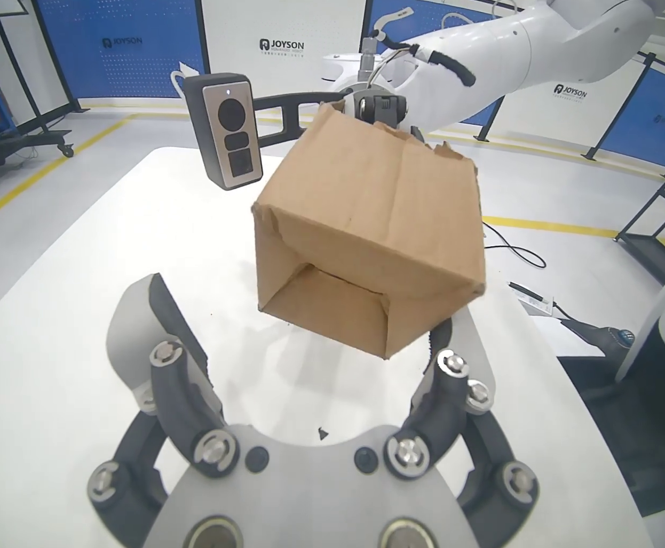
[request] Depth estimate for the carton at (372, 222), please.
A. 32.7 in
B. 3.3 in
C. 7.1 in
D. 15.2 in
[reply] B
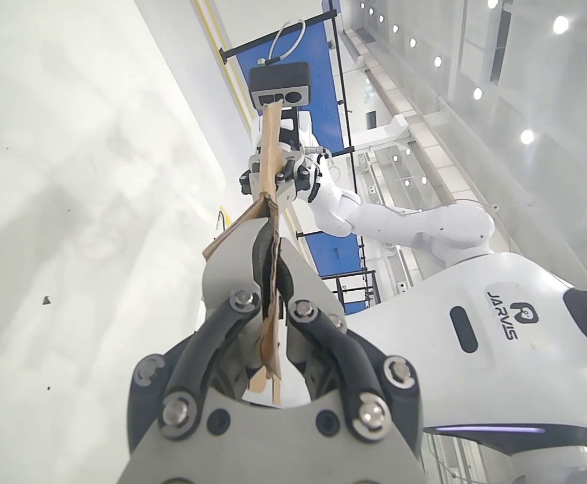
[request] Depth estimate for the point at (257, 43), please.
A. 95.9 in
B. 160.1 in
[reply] A
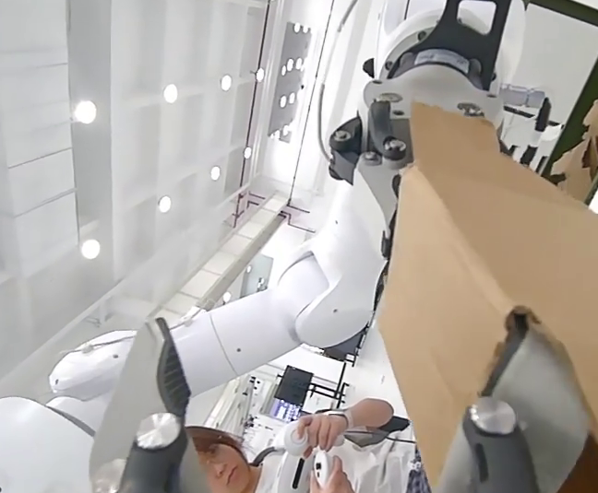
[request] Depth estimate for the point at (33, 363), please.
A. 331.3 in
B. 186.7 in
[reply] B
